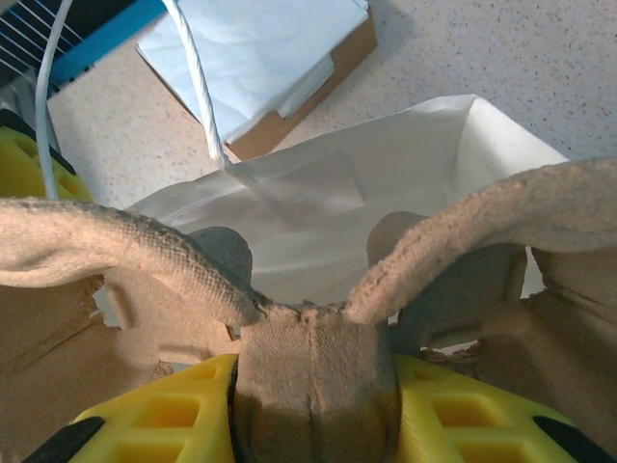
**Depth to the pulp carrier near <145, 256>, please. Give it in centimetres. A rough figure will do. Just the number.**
6

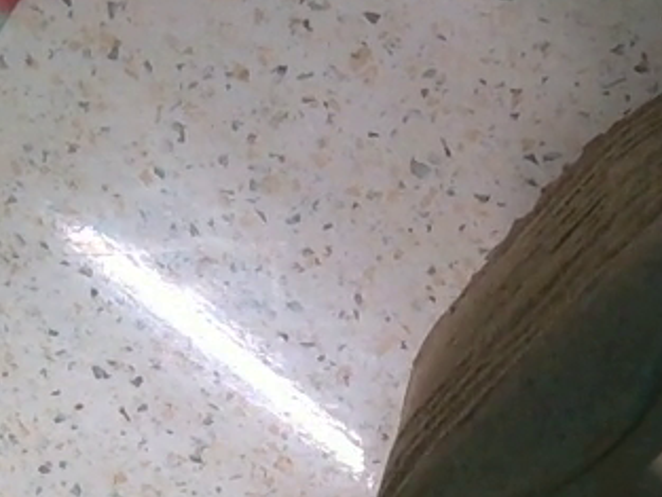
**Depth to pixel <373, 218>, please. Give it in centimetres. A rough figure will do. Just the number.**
18

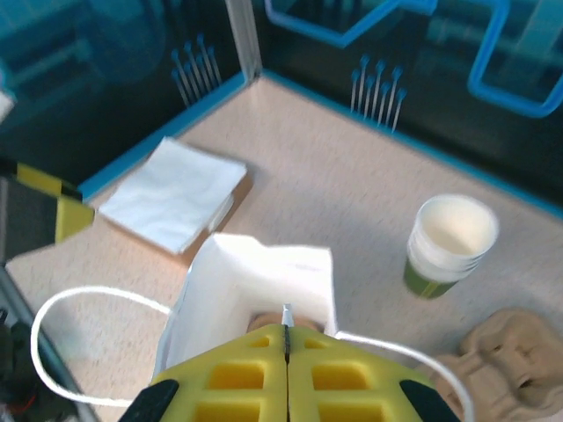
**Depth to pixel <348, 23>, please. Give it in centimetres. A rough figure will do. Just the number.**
65

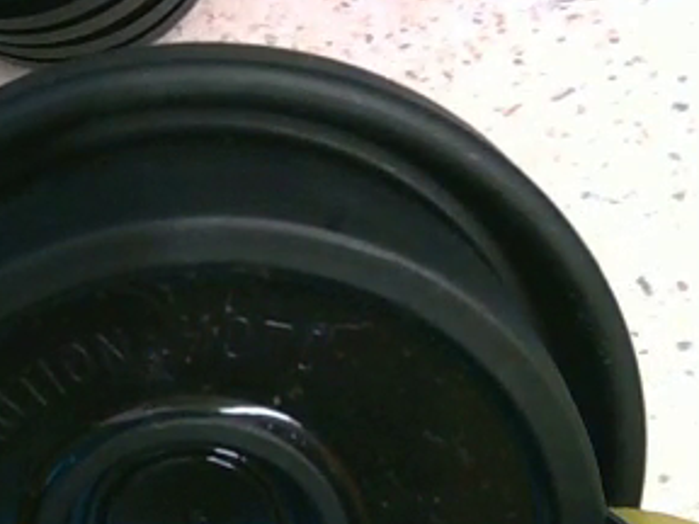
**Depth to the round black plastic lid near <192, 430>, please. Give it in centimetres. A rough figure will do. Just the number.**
8

